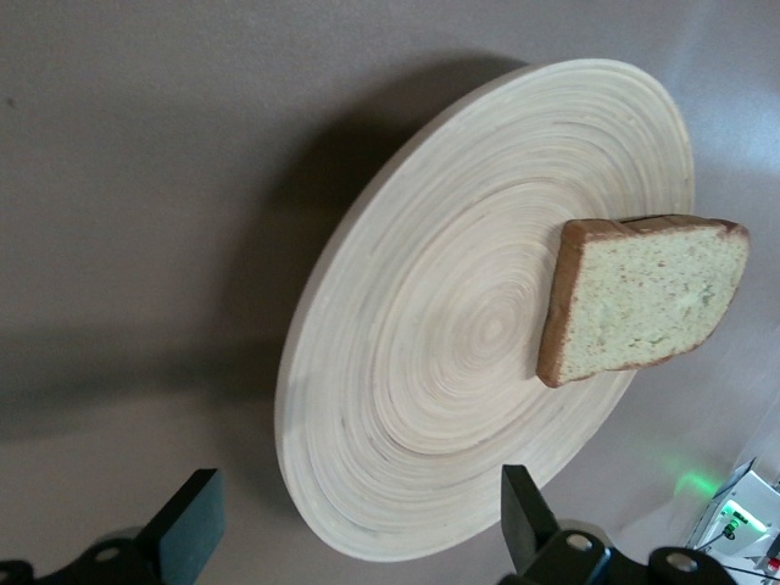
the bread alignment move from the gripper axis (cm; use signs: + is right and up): 16.9, 5.7
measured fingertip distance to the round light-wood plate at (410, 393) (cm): 10.7
